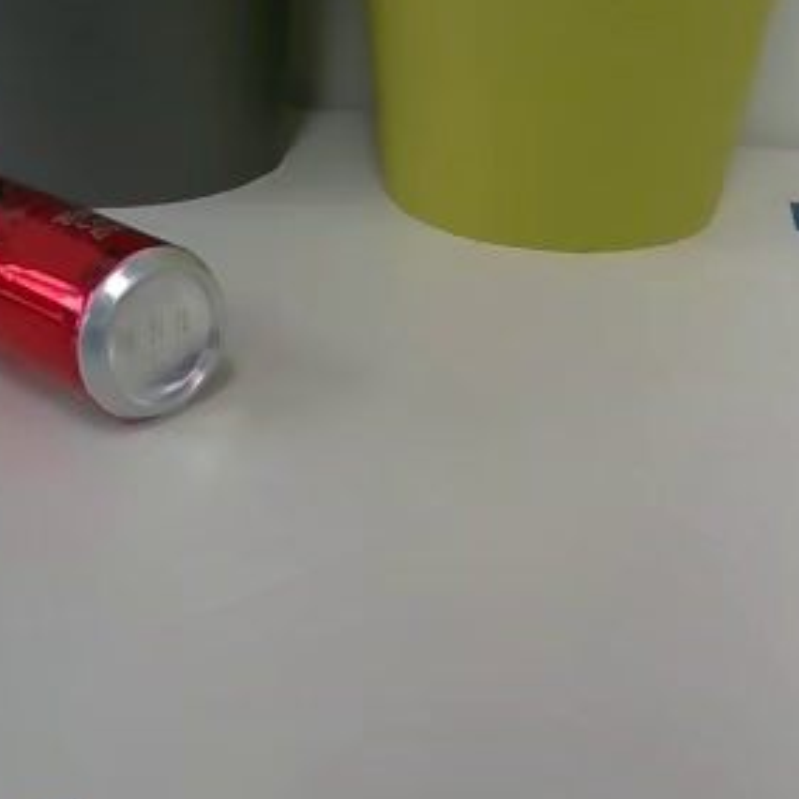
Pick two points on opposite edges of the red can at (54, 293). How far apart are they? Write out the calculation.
True size ≈ 4.9 cm
Edges: (20, 363), (94, 215)
Size in pixels = √((94 - 20)² + (363 - 215)²) = 165 px
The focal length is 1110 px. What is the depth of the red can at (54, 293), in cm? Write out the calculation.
Depth = focal length · true size / size in pixels = 1110 · 4.9 / 165 = 33.0 cm
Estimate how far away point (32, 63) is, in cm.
42.6
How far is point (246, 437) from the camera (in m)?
0.331
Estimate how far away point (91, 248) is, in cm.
31.2
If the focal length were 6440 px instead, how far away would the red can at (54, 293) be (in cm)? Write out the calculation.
Depth = focal length · true size / size in pixels = 6440 · 4.9 / 165 = 191.2 cm
